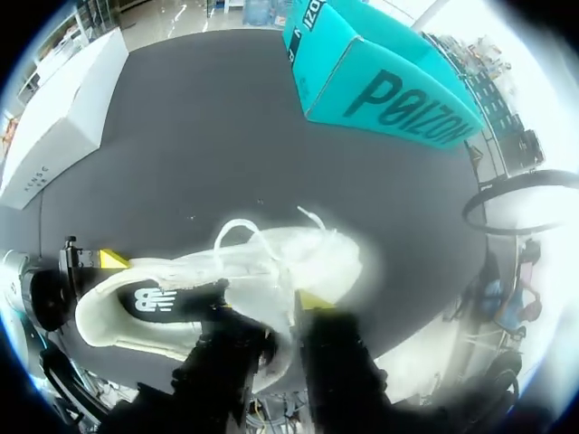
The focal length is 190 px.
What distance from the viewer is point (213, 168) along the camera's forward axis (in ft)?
0.716

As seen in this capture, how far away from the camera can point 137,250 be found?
18.5 centimetres

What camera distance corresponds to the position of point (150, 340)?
129 mm

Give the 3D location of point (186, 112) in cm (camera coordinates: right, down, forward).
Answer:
(-13.9, -15.3, 21.8)

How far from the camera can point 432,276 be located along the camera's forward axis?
28.2 cm

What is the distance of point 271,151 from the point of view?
236 millimetres

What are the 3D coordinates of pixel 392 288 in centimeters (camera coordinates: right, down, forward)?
(17.3, 11.1, 25.5)

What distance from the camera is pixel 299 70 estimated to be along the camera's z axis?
0.762 feet

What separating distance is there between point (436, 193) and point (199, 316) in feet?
1.507

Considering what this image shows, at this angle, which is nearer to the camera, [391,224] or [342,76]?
[342,76]

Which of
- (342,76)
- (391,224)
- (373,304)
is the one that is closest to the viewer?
(342,76)

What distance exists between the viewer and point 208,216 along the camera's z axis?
8.28 inches

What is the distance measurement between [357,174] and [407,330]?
0.988 feet

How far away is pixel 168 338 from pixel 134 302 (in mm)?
64

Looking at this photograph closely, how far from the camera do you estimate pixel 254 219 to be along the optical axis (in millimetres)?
222

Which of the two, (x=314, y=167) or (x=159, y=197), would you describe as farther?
(x=314, y=167)

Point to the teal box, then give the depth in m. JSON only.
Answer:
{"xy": [389, 81], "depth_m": 0.159}

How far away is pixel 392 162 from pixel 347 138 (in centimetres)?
9.4
